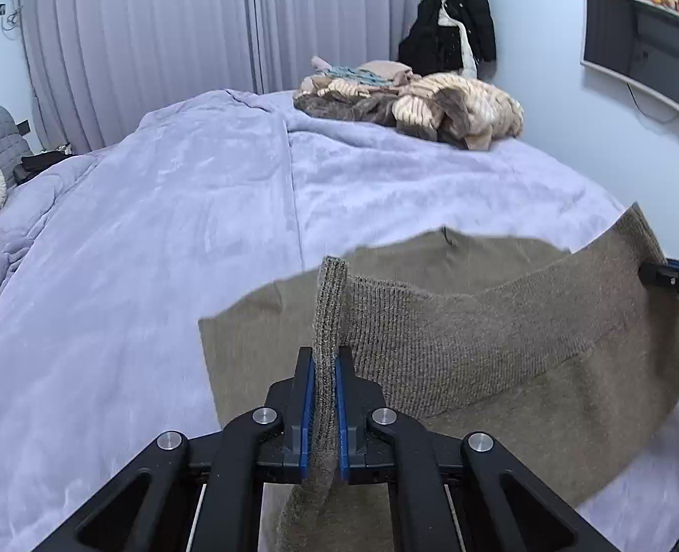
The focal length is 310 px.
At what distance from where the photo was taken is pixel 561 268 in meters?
0.183

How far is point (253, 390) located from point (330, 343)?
0.531 feet

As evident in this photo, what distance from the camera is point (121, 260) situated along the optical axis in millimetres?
352

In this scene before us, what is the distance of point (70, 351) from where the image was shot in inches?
9.63

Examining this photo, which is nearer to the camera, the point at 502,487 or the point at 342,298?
the point at 502,487

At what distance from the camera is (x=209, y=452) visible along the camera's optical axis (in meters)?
0.063

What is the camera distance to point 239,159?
613 mm

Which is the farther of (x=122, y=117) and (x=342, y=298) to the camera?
(x=122, y=117)

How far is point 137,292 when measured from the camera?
1.043 ft

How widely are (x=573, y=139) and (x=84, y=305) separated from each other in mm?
1849

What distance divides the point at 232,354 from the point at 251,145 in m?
0.567

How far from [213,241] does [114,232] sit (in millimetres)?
191

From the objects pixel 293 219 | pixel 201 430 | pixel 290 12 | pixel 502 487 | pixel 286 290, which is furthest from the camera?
pixel 290 12

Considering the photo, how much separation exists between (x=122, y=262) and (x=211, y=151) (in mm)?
425

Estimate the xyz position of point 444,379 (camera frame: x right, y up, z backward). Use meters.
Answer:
(0.054, -0.053, -0.145)

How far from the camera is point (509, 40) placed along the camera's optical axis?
1.186 metres

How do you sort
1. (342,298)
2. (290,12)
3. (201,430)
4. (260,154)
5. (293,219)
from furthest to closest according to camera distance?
(290,12), (260,154), (293,219), (201,430), (342,298)

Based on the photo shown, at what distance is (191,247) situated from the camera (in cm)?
38.4

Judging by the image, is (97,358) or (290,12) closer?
(97,358)

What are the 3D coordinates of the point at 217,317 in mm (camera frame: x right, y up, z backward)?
(-132, -45, -312)

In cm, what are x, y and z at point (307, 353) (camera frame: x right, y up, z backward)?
(-1.2, -2.9, -11.4)

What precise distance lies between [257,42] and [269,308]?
1629 millimetres

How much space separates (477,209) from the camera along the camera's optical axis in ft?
1.454
